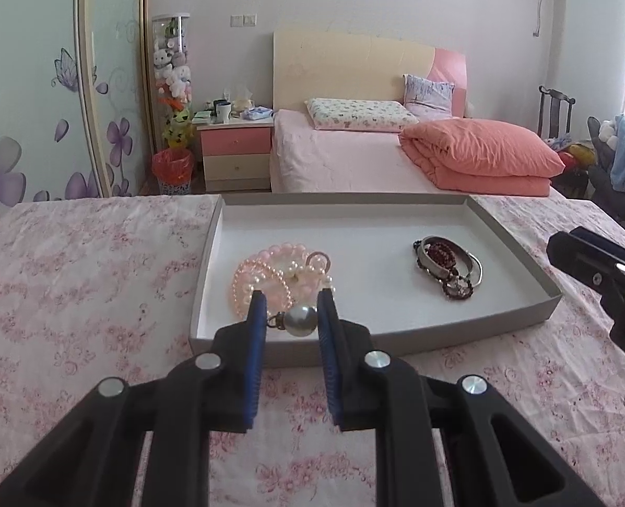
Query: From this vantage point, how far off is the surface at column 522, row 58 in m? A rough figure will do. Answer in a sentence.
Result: That's 2.06 metres.
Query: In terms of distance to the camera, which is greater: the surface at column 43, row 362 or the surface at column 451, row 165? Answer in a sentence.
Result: The surface at column 451, row 165 is farther.
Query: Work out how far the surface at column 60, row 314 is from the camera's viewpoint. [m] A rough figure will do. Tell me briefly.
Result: Around 0.23 metres.
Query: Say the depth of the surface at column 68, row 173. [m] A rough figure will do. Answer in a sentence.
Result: I'd estimate 1.04 metres.
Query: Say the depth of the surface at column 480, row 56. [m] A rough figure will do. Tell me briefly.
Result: Somewhere near 2.03 metres.
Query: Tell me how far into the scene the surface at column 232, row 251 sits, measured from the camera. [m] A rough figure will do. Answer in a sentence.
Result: It's about 0.33 metres away.
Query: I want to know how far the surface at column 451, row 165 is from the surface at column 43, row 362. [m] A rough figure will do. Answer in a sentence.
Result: The distance is about 1.32 metres.
